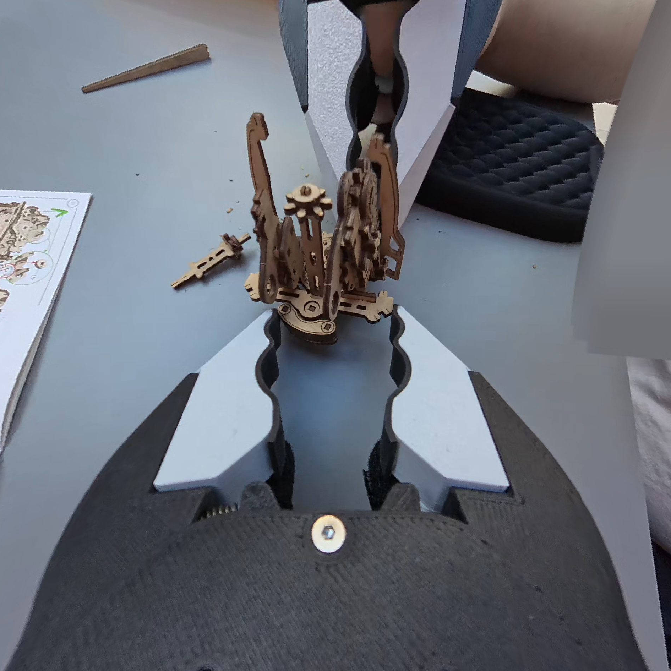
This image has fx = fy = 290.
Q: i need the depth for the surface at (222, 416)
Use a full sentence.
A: From the lens, the surface at (222, 416) is about 7.7 centimeters away.
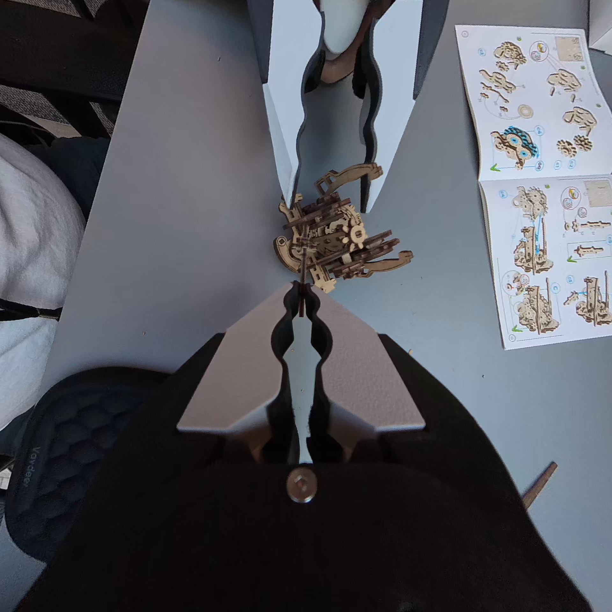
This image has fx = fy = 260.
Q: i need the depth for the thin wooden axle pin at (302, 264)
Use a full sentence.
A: From the lens, the thin wooden axle pin at (302, 264) is about 14.9 centimeters away.
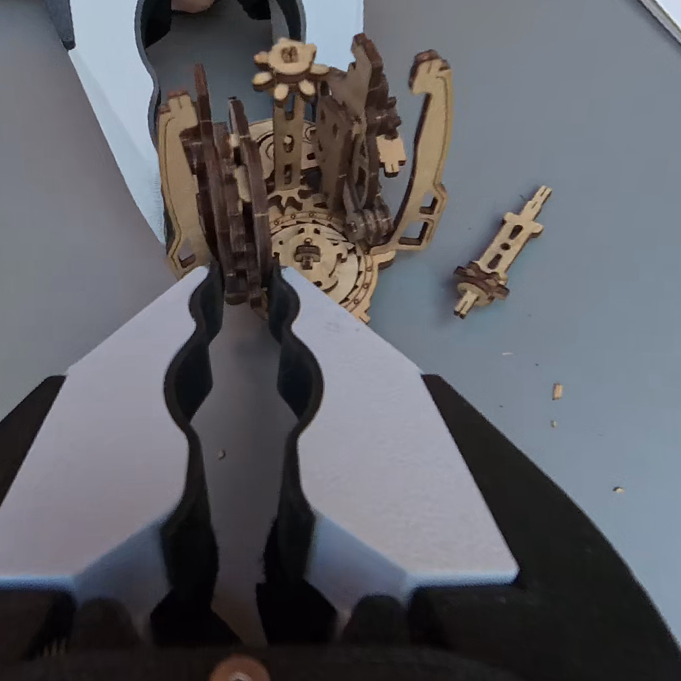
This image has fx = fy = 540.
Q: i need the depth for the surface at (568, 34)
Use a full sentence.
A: From the lens, the surface at (568, 34) is about 20.4 centimeters away.
